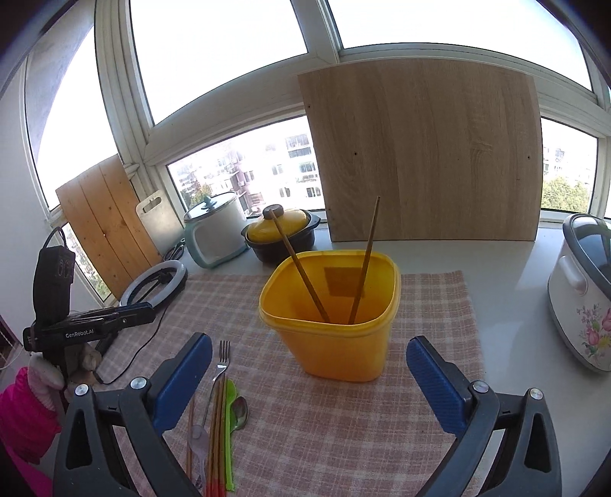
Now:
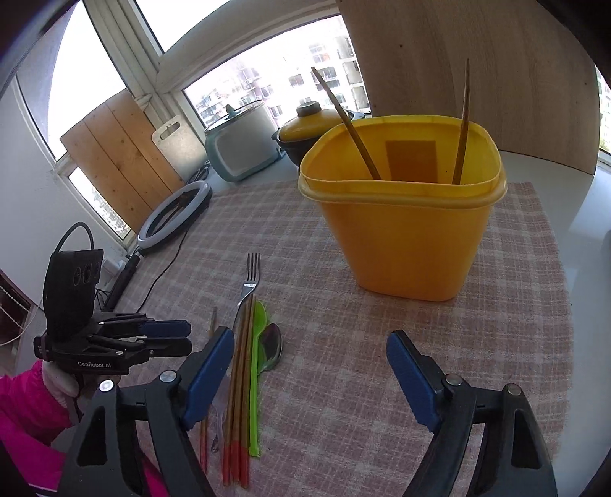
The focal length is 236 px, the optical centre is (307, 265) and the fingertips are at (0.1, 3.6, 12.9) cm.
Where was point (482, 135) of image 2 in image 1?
[391, 264]
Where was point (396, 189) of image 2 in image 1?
[318, 326]
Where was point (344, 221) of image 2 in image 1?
[288, 338]
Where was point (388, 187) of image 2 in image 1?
[311, 326]
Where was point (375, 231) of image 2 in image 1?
[308, 345]
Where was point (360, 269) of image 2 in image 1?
[303, 362]
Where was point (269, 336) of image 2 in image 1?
[238, 405]
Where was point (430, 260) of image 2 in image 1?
[347, 360]
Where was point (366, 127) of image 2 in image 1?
[309, 257]
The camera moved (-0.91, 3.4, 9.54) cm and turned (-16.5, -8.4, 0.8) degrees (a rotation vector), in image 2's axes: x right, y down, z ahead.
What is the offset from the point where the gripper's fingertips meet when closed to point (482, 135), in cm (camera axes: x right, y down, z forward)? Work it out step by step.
Same point in image 1: (391, 264)
Lens distortion: too large to triangulate
Estimated depth ≈ 12.3 cm
Right of the camera ≈ 13.6 cm
Down from the camera ≈ -10.1 cm
Offset = (right, down, depth) - fingertips = (13.6, -10.1, 12.3) - (0.1, 3.6, 12.9) = (13.5, -13.7, -0.6) cm
Between the fingers? no
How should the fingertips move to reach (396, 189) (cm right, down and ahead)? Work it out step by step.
Same point in image 1: (318, 326)
Lens distortion: too large to triangulate
Estimated depth ≈ 11.2 cm
Right of the camera ≈ 4.7 cm
Down from the camera ≈ -4.0 cm
Offset = (right, down, depth) - fingertips = (4.7, -4.0, 11.2) - (0.1, 3.6, 12.9) = (4.6, -7.6, -1.7) cm
Between the fingers? no
